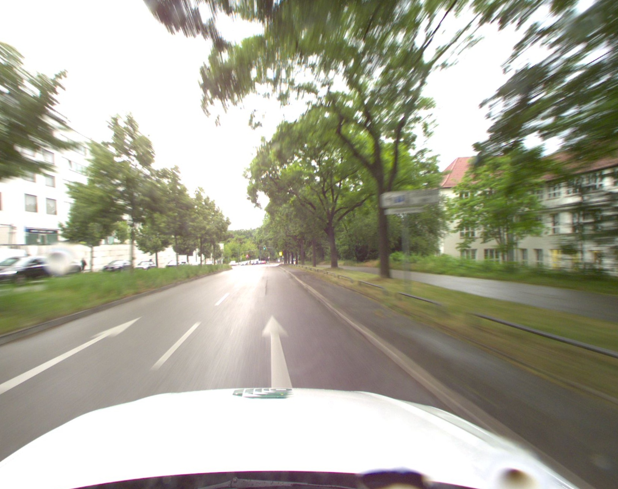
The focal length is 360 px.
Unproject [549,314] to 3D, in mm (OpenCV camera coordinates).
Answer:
(4298, 1262, 7310)

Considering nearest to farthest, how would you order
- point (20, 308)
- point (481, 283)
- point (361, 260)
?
point (20, 308) < point (481, 283) < point (361, 260)

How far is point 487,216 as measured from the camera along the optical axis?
15891 millimetres

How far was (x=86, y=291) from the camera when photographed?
9.90 meters

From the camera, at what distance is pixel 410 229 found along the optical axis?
32.7 meters

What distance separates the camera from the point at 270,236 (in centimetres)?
5896

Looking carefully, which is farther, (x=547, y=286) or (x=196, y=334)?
(x=547, y=286)

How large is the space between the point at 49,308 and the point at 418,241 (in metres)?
29.1

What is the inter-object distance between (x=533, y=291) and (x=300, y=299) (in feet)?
21.3

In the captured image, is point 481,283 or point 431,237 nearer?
point 481,283

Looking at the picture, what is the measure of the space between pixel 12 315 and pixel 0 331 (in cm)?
119

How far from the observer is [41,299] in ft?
25.6

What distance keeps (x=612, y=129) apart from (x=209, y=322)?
9.62 metres

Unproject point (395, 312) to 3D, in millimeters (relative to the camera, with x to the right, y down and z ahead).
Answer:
(1917, 1568, 8814)

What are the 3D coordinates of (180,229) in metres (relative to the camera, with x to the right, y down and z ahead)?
(-8.83, -1.04, 23.54)

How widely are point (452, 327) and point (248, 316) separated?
14.2ft

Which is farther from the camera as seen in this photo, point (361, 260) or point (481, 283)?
point (361, 260)

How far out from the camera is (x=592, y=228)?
471 inches

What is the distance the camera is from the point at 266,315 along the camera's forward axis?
344 inches

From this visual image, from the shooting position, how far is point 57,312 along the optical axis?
793 centimetres

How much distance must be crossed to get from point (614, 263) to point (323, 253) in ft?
181

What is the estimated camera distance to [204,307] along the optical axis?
9.94 m

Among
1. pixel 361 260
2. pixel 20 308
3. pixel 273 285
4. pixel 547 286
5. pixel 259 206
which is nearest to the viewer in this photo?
pixel 20 308
